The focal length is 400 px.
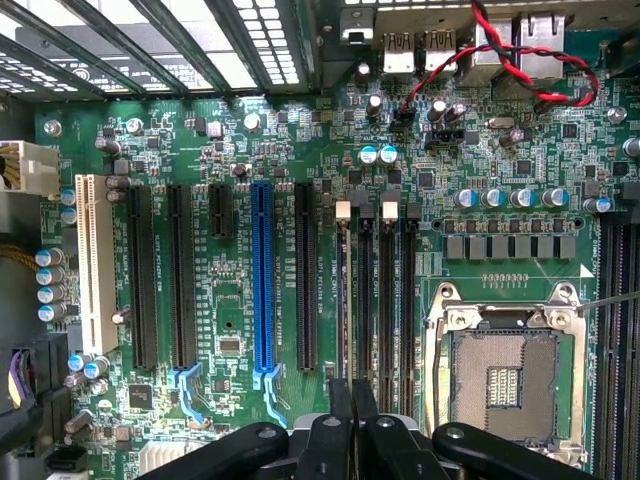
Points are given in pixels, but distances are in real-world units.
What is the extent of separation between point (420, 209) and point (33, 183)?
176 mm

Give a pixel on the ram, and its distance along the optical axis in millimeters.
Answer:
(343,299), 192 millimeters

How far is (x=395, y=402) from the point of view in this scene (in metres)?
0.19

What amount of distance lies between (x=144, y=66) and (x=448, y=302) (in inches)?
6.62

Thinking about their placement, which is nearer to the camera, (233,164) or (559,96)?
(559,96)

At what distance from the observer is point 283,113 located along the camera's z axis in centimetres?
19.0

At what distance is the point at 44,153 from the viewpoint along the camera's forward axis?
0.608 feet

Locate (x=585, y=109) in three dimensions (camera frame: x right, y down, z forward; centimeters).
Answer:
(12.5, -6.3, 18.2)

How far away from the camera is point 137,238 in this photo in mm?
191

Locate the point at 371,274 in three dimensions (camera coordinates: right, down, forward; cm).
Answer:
(2.5, 1.4, 19.1)

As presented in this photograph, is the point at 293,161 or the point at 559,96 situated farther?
the point at 293,161

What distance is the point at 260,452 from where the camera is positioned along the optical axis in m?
0.09

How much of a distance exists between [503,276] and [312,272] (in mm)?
92

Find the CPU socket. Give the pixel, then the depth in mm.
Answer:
(511, 385), 190 mm

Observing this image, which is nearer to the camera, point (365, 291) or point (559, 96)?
point (559, 96)

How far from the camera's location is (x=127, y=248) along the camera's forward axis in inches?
7.69

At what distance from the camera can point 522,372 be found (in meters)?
0.19

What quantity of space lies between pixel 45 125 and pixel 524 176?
0.775 ft

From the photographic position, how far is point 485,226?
0.616 ft
